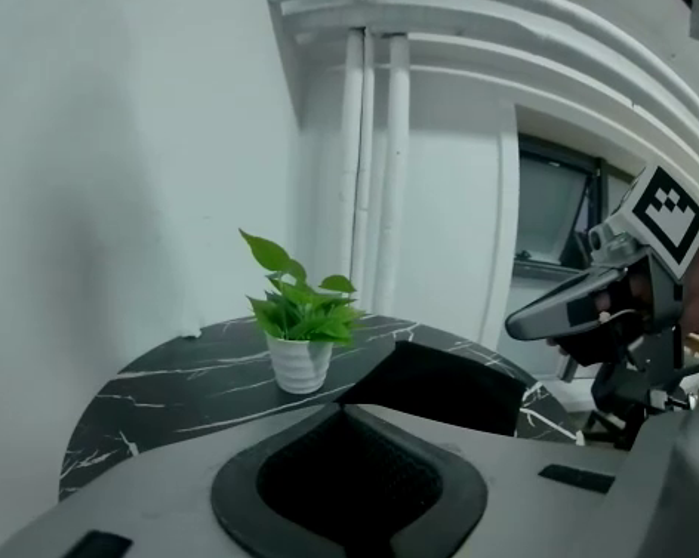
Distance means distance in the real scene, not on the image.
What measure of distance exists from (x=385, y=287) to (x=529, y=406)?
66.9cm

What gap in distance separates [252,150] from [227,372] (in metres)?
0.724

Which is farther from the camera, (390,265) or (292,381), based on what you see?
(390,265)

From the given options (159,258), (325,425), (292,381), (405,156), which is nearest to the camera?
(325,425)

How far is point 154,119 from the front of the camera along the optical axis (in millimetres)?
316

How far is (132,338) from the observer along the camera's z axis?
317 mm

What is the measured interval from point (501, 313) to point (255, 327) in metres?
1.181

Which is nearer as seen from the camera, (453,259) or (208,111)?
(208,111)

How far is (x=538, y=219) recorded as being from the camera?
1377 millimetres

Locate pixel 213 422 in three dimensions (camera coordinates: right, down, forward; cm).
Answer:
(-17.3, 18.3, 22.5)

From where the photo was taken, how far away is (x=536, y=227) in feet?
4.575

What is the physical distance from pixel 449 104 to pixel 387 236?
0.812m

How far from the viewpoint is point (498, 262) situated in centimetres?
103.9

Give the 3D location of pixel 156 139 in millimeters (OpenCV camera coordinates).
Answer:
(-392, -300, 334)

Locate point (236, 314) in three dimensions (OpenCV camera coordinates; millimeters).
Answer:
(-374, 115, 681)

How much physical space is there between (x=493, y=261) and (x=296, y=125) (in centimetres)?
120.7

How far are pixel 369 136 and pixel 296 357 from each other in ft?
2.958

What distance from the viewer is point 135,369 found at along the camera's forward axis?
0.287m

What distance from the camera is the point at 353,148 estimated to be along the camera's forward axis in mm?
845

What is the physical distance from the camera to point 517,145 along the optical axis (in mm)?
930

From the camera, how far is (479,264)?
1056 millimetres

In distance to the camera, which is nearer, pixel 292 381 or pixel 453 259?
pixel 292 381

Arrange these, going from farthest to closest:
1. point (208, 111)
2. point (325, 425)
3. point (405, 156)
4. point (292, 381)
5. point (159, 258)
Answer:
point (405, 156)
point (208, 111)
point (159, 258)
point (292, 381)
point (325, 425)
